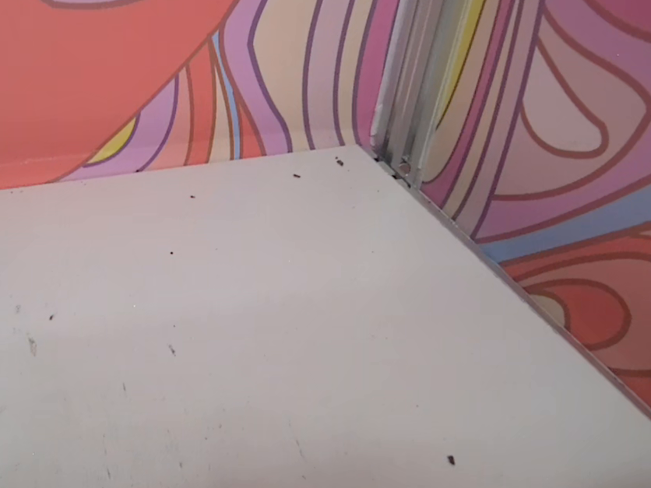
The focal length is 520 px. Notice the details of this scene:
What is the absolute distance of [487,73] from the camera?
1.315 feet

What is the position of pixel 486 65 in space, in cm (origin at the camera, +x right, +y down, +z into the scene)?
(10.1, -11.2, 40.0)

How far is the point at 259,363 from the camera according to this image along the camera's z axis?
0.275 m

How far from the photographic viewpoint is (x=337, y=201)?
1.380 ft

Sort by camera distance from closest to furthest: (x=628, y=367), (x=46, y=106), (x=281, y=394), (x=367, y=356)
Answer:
(x=281, y=394), (x=367, y=356), (x=628, y=367), (x=46, y=106)

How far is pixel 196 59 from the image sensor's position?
0.411 metres

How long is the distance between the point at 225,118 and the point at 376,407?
274 mm

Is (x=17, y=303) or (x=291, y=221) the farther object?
(x=291, y=221)

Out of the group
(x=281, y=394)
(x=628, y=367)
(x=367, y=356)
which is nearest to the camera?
(x=281, y=394)

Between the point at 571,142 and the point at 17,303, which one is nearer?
the point at 17,303

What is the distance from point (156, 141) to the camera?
428mm

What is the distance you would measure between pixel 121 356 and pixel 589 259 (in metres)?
0.269

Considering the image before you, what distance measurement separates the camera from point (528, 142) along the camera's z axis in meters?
0.378

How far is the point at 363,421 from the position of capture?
26.1cm

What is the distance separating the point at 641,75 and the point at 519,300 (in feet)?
0.420

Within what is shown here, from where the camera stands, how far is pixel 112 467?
0.209 meters

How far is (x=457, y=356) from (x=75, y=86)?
0.319m

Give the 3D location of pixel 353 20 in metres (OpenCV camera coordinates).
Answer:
(0.017, -0.170, 0.455)

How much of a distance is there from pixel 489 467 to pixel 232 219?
8.40 inches

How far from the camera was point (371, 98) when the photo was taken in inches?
19.73

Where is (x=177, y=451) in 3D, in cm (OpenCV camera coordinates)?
(-6.6, 8.7, 22.4)

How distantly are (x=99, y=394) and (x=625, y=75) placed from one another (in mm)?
306

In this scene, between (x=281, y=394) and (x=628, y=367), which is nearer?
(x=281, y=394)
